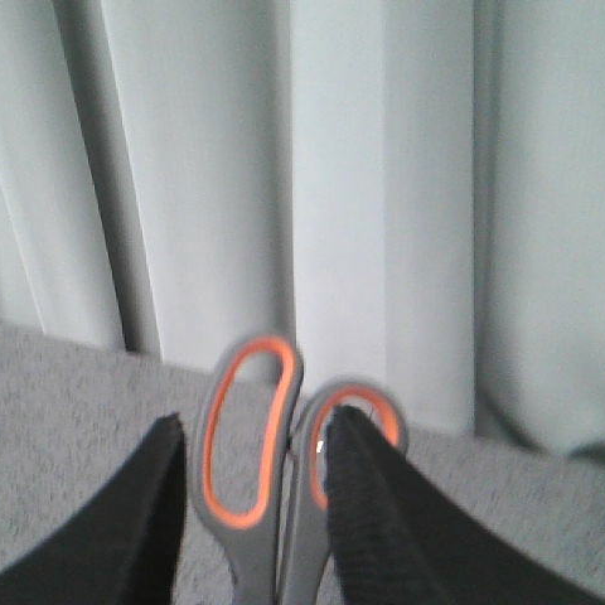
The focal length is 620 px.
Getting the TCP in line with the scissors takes 0.4 cm to the left and 8.0 cm down.
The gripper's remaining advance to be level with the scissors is 6.8 cm.
